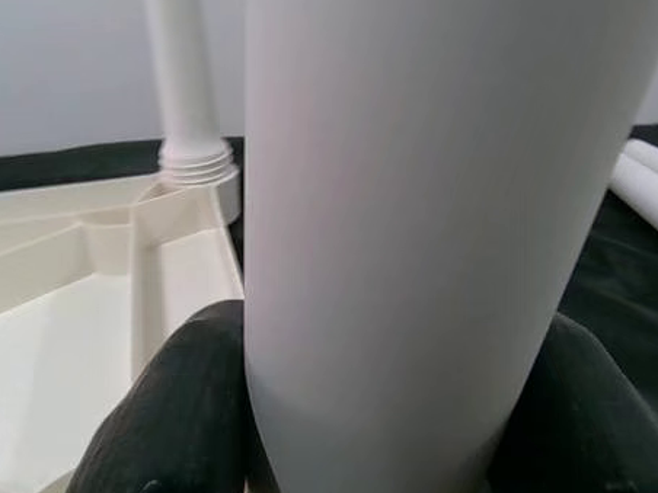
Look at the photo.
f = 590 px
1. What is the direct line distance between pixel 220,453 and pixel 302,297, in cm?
1.8cm
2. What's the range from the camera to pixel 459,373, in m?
0.060m
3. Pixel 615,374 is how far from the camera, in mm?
68mm
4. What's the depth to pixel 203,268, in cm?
37.1cm
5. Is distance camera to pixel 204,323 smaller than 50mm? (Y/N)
N
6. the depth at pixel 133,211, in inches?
15.0in
